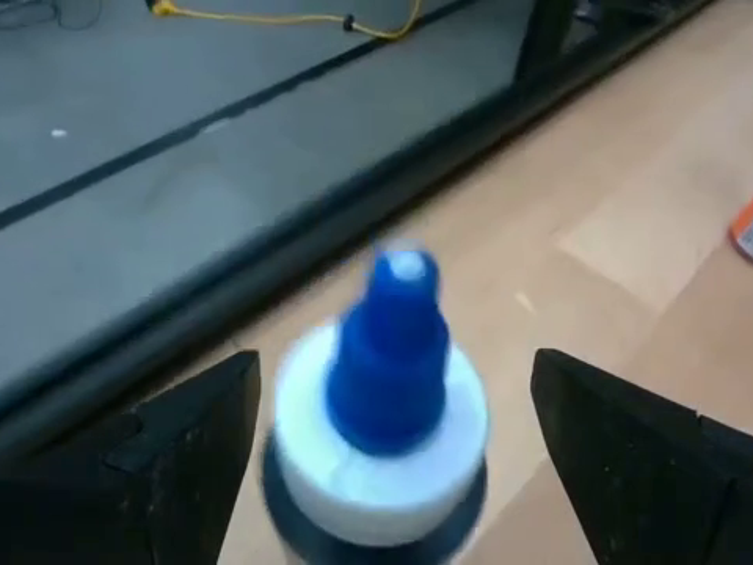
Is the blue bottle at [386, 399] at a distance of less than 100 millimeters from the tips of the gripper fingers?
yes

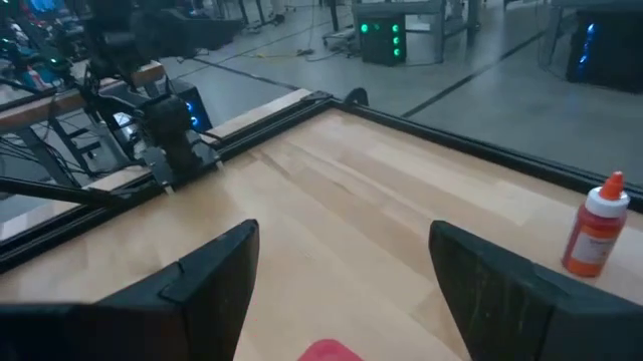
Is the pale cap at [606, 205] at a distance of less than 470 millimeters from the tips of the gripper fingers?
yes

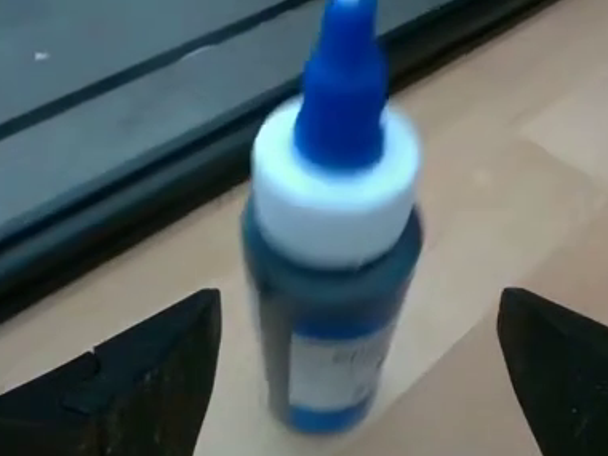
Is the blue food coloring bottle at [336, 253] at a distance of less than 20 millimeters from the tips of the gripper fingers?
no

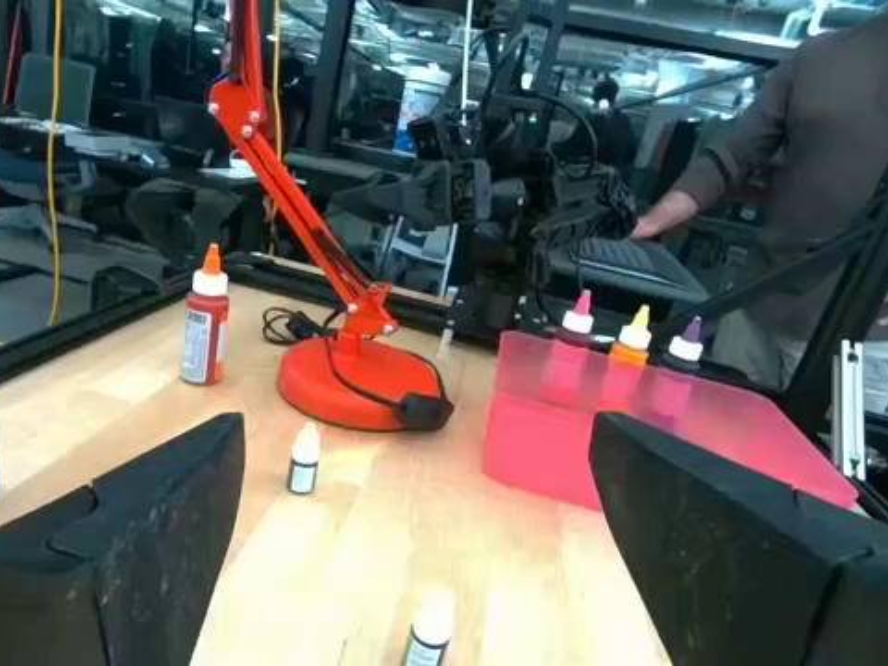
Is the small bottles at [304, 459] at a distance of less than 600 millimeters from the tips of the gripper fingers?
yes

